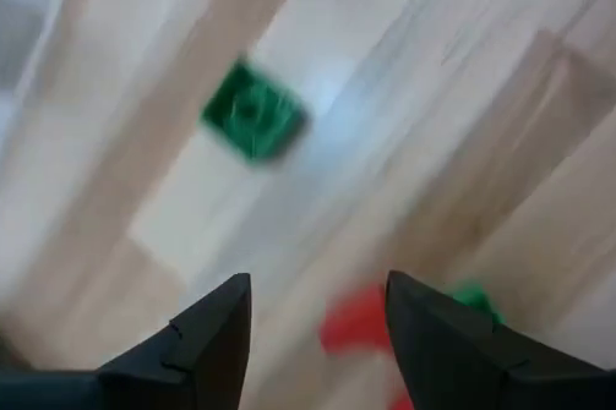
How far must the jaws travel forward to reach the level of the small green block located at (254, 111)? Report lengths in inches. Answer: roughly 2.6 inches
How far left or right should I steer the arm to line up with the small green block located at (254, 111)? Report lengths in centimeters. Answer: left: 2.1 centimeters
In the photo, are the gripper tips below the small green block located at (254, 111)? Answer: yes
